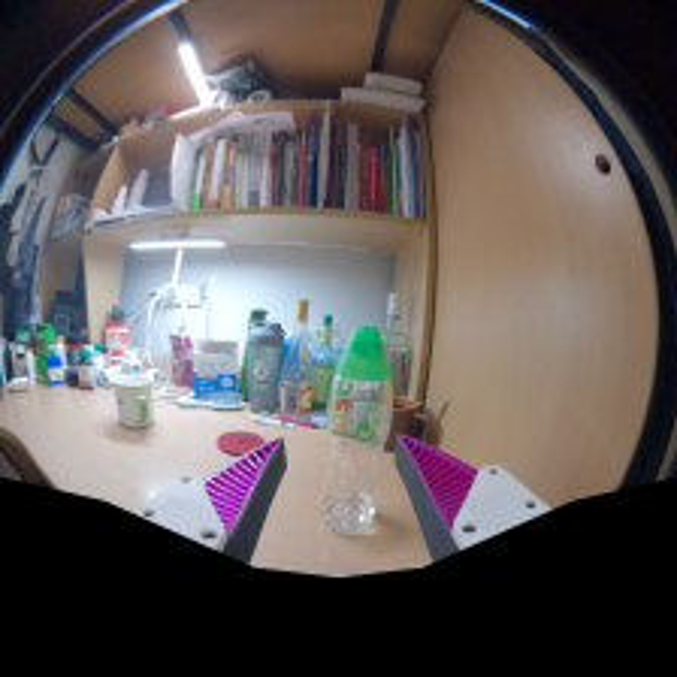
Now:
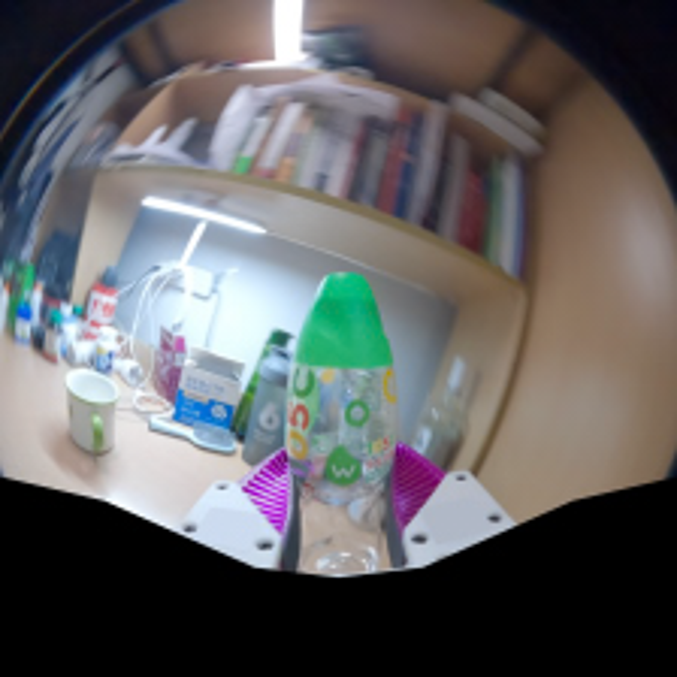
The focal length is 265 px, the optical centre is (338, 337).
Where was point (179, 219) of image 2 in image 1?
[161, 252]
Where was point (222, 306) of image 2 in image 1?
[212, 306]
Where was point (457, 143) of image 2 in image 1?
[349, 129]
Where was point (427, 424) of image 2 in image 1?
hidden
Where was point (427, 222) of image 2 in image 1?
[337, 201]
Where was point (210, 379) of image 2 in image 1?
[215, 359]
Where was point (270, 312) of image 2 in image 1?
[247, 298]
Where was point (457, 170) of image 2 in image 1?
[352, 152]
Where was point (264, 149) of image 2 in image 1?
[208, 185]
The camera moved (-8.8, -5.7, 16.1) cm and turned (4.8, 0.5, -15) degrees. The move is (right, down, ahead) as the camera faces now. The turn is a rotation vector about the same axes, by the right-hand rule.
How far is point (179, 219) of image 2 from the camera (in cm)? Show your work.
Same point in image 1: (161, 252)
Lens distortion: too large to triangulate
Estimated depth ~ 67.7 cm
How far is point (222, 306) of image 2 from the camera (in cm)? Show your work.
Same point in image 1: (212, 306)
Lens distortion: too large to triangulate
Estimated depth ~ 69.4 cm
